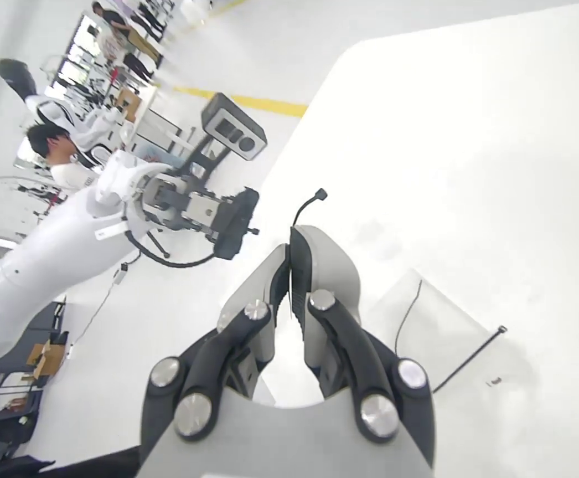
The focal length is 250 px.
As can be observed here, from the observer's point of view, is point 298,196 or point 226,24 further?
point 226,24

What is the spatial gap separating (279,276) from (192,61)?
5.265 metres

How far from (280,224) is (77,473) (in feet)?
2.733

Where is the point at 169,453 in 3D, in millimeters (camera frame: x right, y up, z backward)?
(-25, -45, -52)

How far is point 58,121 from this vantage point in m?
2.058

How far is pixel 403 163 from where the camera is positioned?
34.7cm

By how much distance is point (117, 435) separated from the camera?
2011 millimetres

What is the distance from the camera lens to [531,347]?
0.682ft

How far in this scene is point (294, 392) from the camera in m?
0.333

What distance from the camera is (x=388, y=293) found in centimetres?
29.8

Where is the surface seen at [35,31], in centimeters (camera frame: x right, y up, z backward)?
(-459.9, 375.3, -446.6)

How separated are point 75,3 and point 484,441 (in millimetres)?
7671

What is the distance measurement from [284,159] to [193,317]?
1.746m

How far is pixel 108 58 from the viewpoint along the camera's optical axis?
4.662m

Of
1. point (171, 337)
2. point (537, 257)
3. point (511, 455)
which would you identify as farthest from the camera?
point (171, 337)

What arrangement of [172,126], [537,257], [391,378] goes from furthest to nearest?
[172,126] → [537,257] → [391,378]

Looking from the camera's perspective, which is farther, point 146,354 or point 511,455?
point 146,354

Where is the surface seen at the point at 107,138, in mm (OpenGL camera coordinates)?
(-1822, 1008, -2473)

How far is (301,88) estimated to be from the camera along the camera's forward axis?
189.0 cm

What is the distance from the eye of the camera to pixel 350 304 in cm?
9.7

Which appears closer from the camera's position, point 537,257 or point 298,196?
point 537,257

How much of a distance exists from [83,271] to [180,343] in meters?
1.810

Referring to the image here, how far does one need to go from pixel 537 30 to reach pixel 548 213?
24.5cm
